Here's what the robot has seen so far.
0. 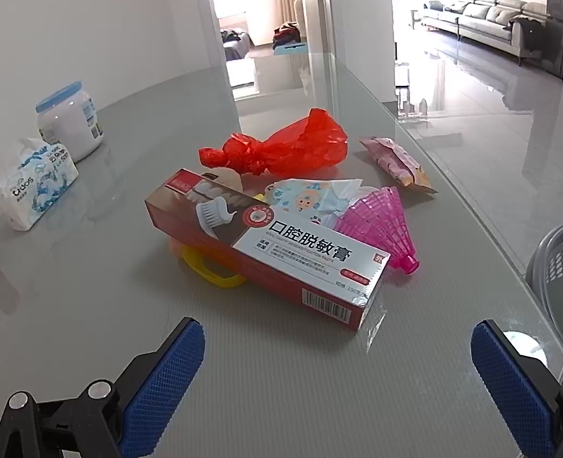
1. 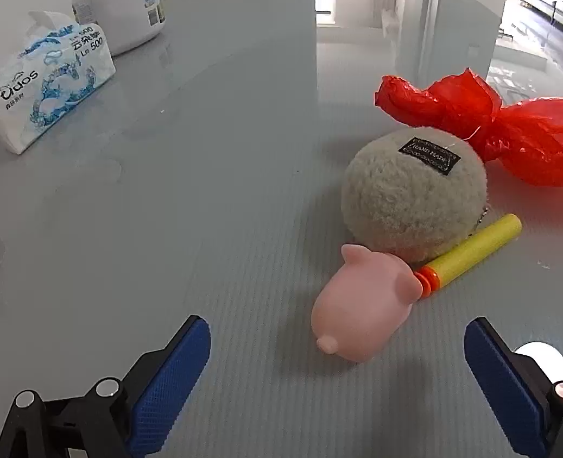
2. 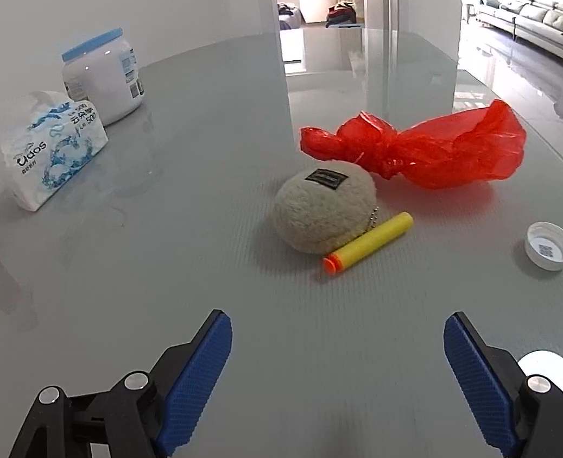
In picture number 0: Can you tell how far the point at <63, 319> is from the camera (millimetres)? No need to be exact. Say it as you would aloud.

two hundred ninety-six millimetres

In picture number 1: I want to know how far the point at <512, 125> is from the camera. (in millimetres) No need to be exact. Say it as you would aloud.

one hundred fifty-four millimetres

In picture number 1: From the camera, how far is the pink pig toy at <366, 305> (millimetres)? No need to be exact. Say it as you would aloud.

one hundred eleven millimetres

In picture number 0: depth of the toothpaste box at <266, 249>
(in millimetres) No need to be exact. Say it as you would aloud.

two hundred forty millimetres

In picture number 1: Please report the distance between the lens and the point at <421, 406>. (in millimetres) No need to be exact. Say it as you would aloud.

one hundred nine millimetres

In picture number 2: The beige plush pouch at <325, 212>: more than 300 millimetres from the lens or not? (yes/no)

no

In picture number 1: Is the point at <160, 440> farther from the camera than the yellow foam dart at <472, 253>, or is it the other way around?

the yellow foam dart at <472, 253>

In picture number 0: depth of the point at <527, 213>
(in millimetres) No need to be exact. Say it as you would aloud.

one thousand two hundred sixty-seven millimetres

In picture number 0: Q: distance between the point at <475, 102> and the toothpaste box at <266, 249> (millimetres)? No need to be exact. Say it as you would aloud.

two thousand eight hundred twenty-one millimetres

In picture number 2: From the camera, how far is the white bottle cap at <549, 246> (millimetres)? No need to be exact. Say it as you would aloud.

one hundred eighty-four millimetres

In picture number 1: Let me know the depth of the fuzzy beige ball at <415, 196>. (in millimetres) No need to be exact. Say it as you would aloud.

one hundred twenty-four millimetres

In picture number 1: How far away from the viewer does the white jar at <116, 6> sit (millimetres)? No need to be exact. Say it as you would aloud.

three hundred fifty-four millimetres

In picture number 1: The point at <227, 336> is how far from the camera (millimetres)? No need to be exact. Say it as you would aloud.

one hundred forty millimetres

